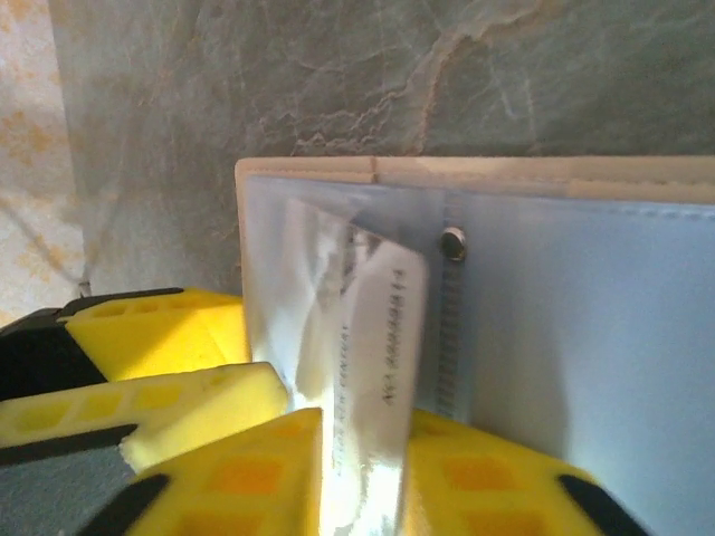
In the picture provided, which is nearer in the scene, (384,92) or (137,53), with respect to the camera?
(384,92)

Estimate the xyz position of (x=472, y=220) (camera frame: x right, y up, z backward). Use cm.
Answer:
(2.0, 0.8, -7.8)

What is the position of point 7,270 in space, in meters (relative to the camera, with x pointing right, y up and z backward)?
(-0.420, -0.008, -0.512)

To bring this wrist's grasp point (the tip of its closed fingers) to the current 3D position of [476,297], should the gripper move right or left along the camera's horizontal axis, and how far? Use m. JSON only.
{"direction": "right", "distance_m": 0.020}

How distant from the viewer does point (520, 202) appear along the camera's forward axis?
0.232ft

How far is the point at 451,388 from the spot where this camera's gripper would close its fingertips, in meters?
0.022

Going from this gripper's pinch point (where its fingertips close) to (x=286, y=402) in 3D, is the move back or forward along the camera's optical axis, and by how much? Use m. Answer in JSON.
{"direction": "forward", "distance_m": 0.024}

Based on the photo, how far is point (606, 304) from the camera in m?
0.062

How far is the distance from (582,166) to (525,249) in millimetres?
15

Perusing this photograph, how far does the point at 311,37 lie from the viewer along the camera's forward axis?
111 millimetres

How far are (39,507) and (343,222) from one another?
8.0cm

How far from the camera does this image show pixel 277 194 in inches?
4.47

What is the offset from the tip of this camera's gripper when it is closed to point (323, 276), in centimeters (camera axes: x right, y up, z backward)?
(-0.9, 3.3, -0.1)

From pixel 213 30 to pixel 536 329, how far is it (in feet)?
0.489

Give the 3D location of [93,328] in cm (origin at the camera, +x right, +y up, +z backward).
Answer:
(-8.5, -2.1, -13.8)

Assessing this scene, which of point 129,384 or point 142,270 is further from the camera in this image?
point 142,270

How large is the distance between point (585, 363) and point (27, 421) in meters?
0.110

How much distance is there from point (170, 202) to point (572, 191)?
0.663 feet

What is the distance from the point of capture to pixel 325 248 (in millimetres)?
92

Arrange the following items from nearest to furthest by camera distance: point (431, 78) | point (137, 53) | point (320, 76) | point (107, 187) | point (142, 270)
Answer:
point (431, 78), point (320, 76), point (137, 53), point (142, 270), point (107, 187)

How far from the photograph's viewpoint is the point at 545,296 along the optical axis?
0.069 meters

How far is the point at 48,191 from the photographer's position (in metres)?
0.522

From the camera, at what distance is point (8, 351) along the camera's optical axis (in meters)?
0.133

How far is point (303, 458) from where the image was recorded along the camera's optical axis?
69 mm

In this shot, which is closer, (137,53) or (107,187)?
(137,53)

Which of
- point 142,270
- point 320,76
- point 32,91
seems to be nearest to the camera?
point 320,76

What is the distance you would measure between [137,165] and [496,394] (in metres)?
0.251
